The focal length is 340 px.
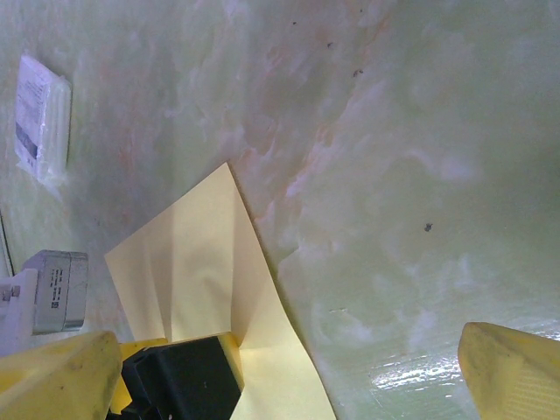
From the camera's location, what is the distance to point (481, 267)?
13.0cm

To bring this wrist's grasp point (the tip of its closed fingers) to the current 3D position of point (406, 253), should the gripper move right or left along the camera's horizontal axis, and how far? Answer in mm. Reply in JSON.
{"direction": "right", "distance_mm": 52}

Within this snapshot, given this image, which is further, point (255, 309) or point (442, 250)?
point (255, 309)

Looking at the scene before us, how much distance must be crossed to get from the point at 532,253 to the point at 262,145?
0.421ft

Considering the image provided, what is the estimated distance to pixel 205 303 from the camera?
0.239 m

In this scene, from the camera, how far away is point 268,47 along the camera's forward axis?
0.171 metres

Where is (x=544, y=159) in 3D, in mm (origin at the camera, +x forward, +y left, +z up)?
(113, -88, 17)

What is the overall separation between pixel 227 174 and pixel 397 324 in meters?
0.123

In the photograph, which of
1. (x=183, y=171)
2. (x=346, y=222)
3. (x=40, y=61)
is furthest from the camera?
(x=40, y=61)

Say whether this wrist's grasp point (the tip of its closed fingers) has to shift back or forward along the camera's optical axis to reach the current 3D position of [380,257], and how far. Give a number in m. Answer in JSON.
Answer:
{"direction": "forward", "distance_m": 0.062}

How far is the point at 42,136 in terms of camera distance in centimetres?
30.0

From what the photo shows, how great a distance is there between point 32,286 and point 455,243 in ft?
0.661

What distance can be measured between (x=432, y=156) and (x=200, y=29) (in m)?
0.149

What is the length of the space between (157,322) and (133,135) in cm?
15.3

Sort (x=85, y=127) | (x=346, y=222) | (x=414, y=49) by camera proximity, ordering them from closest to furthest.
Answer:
(x=414, y=49) < (x=346, y=222) < (x=85, y=127)

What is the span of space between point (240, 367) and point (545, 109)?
0.193 meters

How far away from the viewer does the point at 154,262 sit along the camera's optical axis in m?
0.269

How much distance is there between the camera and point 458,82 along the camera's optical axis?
12.4 centimetres

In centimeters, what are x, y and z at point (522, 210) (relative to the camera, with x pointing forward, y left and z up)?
(11.9, -8.5, 0.0)

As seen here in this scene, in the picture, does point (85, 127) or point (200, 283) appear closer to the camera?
point (200, 283)

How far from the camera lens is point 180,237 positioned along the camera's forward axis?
24.2cm

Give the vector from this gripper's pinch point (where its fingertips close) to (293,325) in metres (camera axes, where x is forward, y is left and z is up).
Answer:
(0.100, -0.005, -0.029)

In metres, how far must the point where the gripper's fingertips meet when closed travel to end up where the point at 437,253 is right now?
0.080

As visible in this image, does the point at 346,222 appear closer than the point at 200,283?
Yes

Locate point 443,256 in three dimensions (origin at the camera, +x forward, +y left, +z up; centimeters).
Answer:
(13.8, -6.6, -1.9)

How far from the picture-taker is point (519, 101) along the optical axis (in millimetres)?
114

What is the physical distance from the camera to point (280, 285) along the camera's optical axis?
0.194 m
